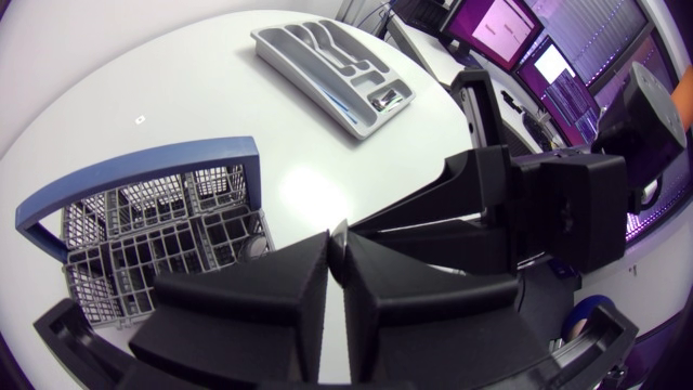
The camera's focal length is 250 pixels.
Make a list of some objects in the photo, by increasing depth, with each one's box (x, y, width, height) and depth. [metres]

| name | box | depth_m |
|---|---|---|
| gray cutlery tray | [251, 20, 164, 120] | 0.502 |
| computer monitor | [442, 0, 100, 72] | 0.921 |
| black keyboard | [523, 113, 29, 39] | 1.097 |

